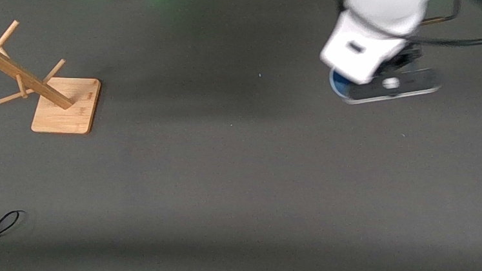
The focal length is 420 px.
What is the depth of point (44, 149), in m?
1.104
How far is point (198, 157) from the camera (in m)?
1.081
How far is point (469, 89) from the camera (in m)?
1.111
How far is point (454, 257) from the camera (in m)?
0.971
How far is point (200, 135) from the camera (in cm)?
110.3
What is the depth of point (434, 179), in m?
1.034
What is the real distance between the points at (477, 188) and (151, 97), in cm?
86.4
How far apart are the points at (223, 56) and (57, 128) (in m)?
0.476
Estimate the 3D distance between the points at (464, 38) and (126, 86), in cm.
94.5
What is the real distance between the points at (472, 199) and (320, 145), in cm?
38.6
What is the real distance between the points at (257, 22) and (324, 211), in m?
0.562
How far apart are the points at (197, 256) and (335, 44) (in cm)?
69.5
